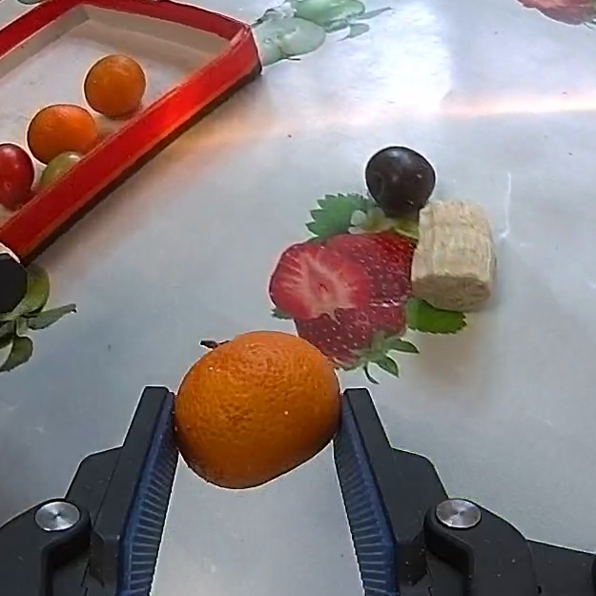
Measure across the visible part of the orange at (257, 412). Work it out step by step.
Real span ≈ 2.9 cm
Endpoints: (233, 338), (279, 476)
Span in pixels = √((279 − 233)² + (476 − 338)²) = 145 px
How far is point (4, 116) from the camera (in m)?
0.355
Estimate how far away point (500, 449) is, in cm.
16.4
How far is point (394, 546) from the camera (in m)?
0.071
